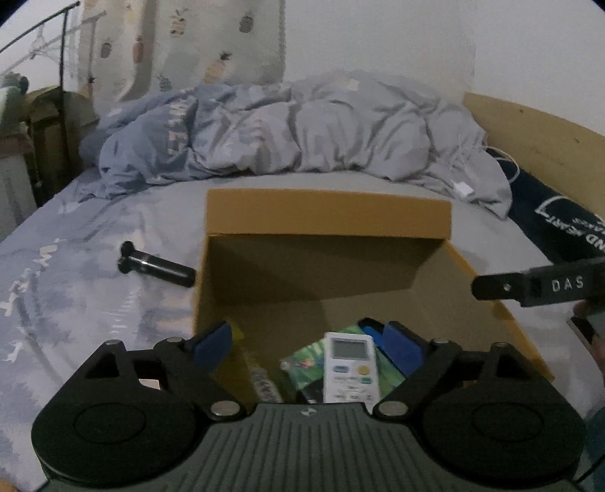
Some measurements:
Estimate the distance between the camera and the white remote control at [351, 367].
0.23 m
How far back from the lens is the green packet at [306, 360]?
0.24 m
Which is closer to the camera if you compare the spot at pixel [172, 186] and the open cardboard box at [329, 212]?
The open cardboard box at [329, 212]
Find the depth of the rumpled grey-blue duvet at [295, 133].
0.82 m
What's the distance between the yellow bottle at [241, 368] and the white remote control at [351, 367]?
0.11 m
Need to know if the yellow bottle at [241, 368] is further from the camera than the wooden headboard at [537, 140]. True or false?
False
